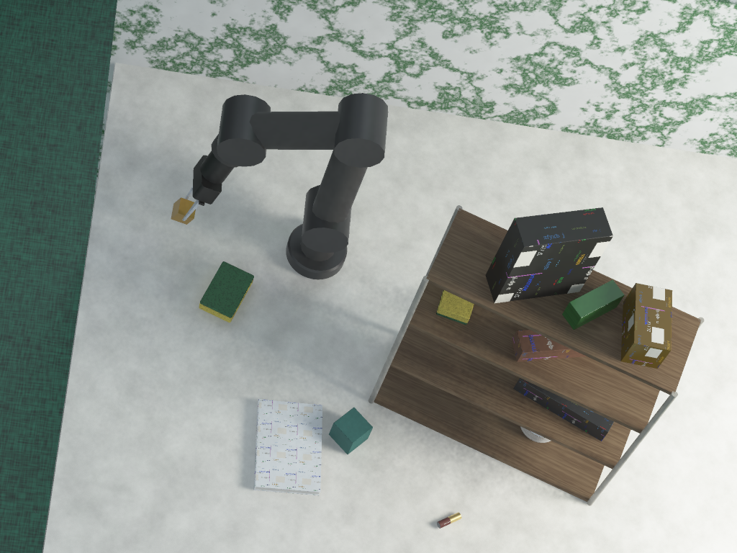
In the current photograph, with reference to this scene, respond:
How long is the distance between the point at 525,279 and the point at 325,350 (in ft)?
2.15

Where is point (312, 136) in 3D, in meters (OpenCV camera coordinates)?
(-0.106, -0.266, 3.376)

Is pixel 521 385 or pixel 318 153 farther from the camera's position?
pixel 318 153

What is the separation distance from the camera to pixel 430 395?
3.64m

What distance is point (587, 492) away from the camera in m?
3.60

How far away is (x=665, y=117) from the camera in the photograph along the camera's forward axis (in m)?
3.99

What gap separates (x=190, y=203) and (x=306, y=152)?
0.36m

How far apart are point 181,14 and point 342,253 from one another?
24.06 inches

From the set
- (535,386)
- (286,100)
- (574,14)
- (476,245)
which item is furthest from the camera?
(286,100)

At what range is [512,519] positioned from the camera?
355.0cm

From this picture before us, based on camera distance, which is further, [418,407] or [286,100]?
[286,100]

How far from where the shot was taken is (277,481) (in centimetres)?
347.2

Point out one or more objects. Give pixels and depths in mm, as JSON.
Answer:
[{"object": "block", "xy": [593, 304], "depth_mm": 3173}]

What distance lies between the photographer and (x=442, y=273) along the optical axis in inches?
126.02

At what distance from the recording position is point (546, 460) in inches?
142.51

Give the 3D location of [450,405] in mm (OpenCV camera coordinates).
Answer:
(168, 264, 3640)

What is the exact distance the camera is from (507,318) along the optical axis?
3188mm

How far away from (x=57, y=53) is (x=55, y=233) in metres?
0.58
